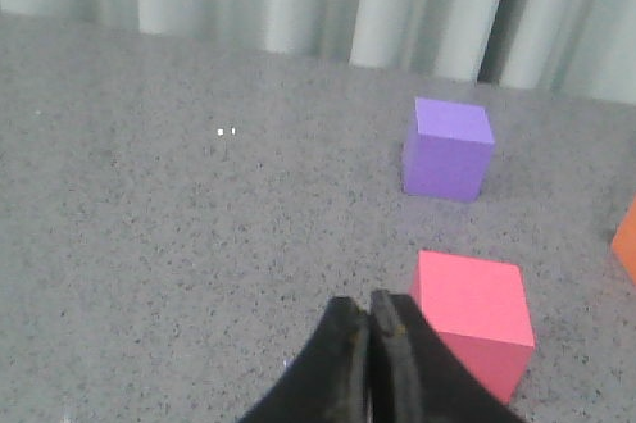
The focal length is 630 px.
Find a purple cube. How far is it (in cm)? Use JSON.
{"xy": [450, 142], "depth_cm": 48.7}
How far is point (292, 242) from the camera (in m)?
0.448
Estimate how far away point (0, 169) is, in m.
0.462
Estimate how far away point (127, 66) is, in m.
0.616
